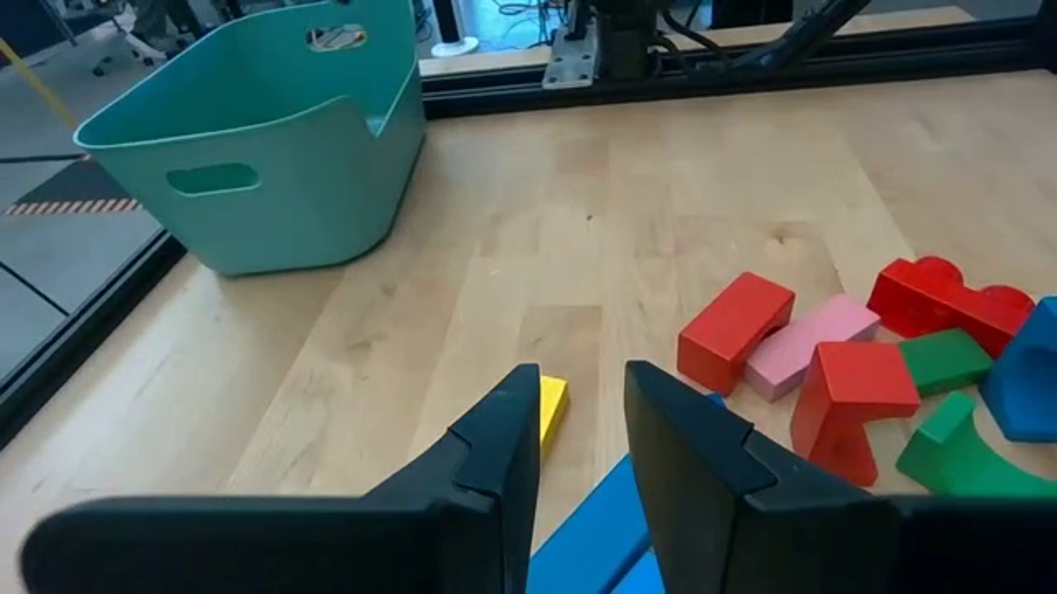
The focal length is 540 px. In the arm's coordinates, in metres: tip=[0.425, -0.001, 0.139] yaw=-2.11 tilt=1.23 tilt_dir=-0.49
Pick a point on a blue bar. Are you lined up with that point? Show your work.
Blue bar: pixel (595, 528)
Where the gripper would land if lowered vertically: below the picture
Gap right in the picture ~ -0.001 m
Gap up in the picture ~ 0.037 m
Picture right, in the arm's axes = (cos(yaw), sin(yaw)) = (cos(-2.11), sin(-2.11)) = (-0.513, -0.858)
Picture up, in the arm's axes = (-sin(yaw), cos(yaw)) = (0.858, -0.513)
Move = gap right * picture right + gap up * picture up = -0.001 * (-0.513, -0.858) + 0.037 * (0.858, -0.513) = (0.032, -0.018) m
New position = tip + move = (0.425, -0.001) + (0.032, -0.018) = (0.457, -0.019) m
Distance to move = sqrt(0.032**2 + (-0.018)**2) = 0.037 m
Lined up (within 0.02 m)? 0.037 >= 0.02, so no
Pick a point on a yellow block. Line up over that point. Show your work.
Yellow block: pixel (552, 401)
Where the gripper would land if lowered vertically: below the picture
Gap right in the picture ~ -0.017 m
Gap up in the picture ~ 0.101 m
Picture right, in the arm's axes = (cos(yaw), sin(yaw)) = (cos(-2.11), sin(-2.11)) = (-0.513, -0.858)
Picture up, in the arm's axes = (-sin(yaw), cos(yaw)) = (0.858, -0.513)
Move = gap right * picture right + gap up * picture up = -0.017 * (-0.513, -0.858) + 0.101 * (0.858, -0.513) = (0.095, -0.037) m
New position = tip + move = (0.425, -0.001) + (0.095, -0.037) = (0.520, -0.038) m
Distance to move = sqrt(0.095**2 + (-0.037)**2) = 0.102 m
Already lined up (within 0.02 m)? 0.102 >= 0.02, so no
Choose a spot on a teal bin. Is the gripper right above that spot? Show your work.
Teal bin: pixel (265, 149)
Where the gripper would land if lowered vertically: below the picture
Gap right in the picture ~ -0.173 m
Gap up in the picture ~ 0.226 m
Picture right, in the arm's axes = (cos(yaw), sin(yaw)) = (cos(-2.11), sin(-2.11)) = (-0.513, -0.858)
Picture up, in the arm's axes = (-sin(yaw), cos(yaw)) = (0.858, -0.513)
Move = gap right * picture right + gap up * picture up = -0.173 * (-0.513, -0.858) + 0.226 * (0.858, -0.513) = (0.283, 0.032) m
New position = tip + move = (0.425, -0.001) + (0.283, 0.032) = (0.708, 0.031) m
Distance to move = sqrt(0.283**2 + 0.032**2) = 0.285 m
Lined up (within 0.02 m)? 0.285 >= 0.02, so no
